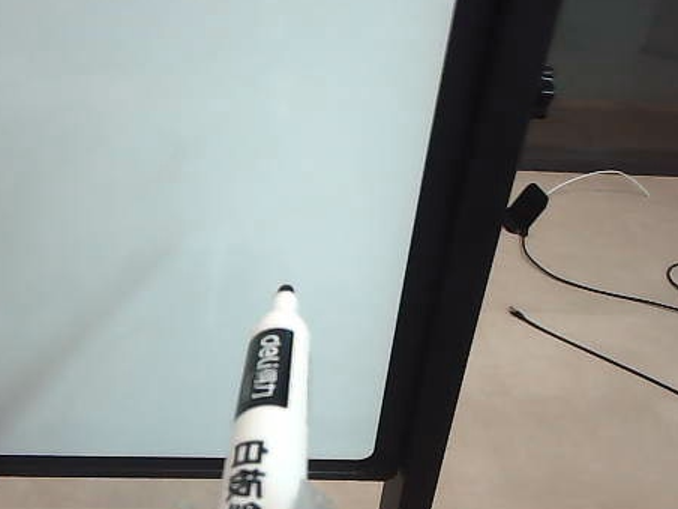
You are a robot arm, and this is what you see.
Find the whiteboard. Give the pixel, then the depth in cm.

(123, 134), 28 cm

